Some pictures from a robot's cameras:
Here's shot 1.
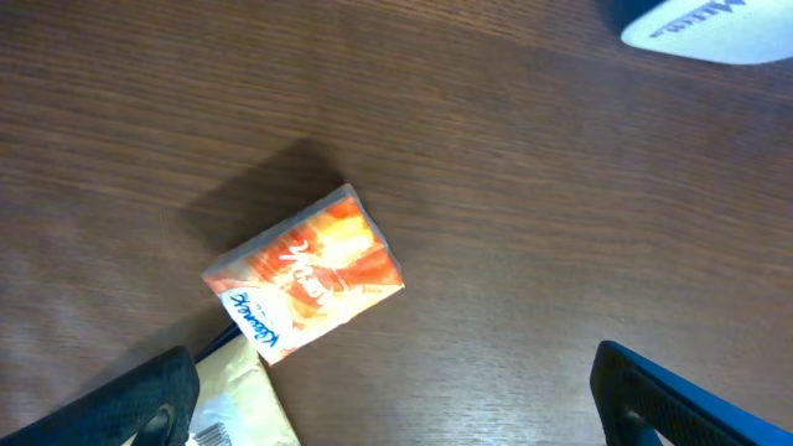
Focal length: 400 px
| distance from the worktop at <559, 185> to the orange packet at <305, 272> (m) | 0.14 |
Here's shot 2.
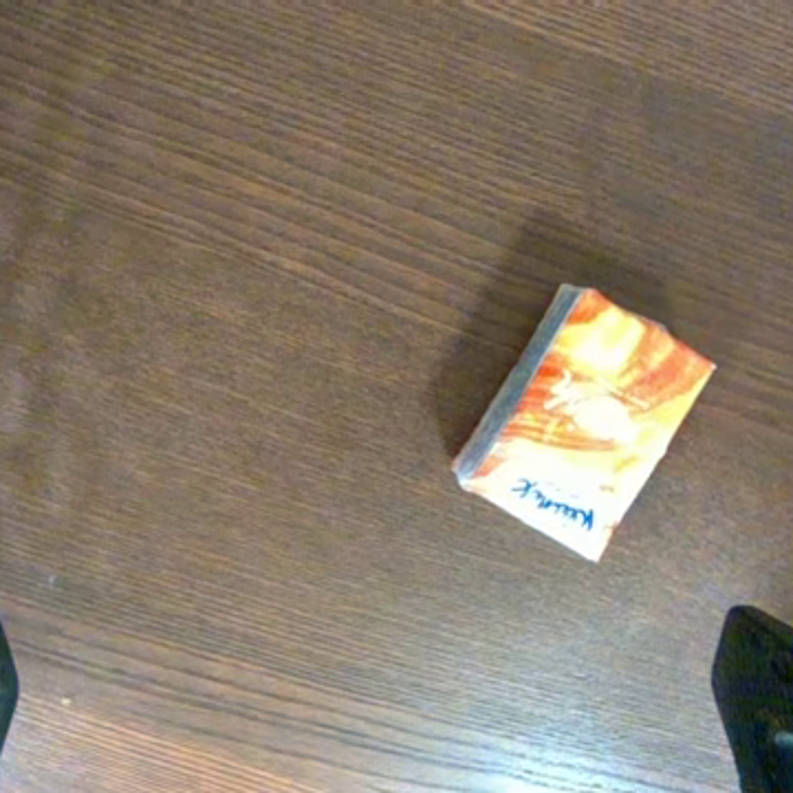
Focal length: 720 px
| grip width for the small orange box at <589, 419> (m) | 0.05 |
